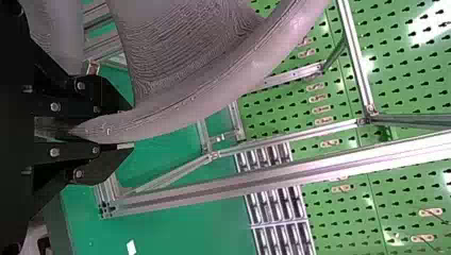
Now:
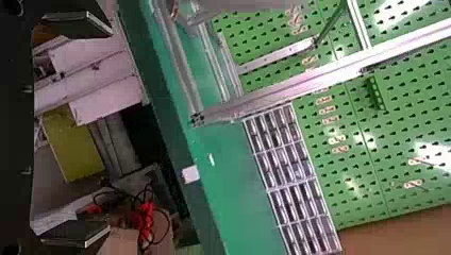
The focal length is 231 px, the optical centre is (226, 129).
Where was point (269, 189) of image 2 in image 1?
[254, 225]
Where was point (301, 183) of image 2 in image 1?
[289, 223]
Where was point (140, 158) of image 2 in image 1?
hidden
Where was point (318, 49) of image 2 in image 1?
[326, 75]
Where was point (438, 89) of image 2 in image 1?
out of view
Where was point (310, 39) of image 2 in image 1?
[316, 65]
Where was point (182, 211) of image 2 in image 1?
hidden
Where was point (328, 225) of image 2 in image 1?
out of view
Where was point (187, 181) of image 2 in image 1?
out of view
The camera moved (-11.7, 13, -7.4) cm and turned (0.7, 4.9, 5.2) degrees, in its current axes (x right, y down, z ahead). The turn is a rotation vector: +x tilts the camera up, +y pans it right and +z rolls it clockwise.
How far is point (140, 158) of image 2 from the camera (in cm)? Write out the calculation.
Match in image 1: hidden, so can't triangulate
Depth by eye ≈ 128.7 cm
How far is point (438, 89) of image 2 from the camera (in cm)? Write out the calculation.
Match in image 1: out of view, so can't triangulate
Depth by eye ≈ 100.9 cm
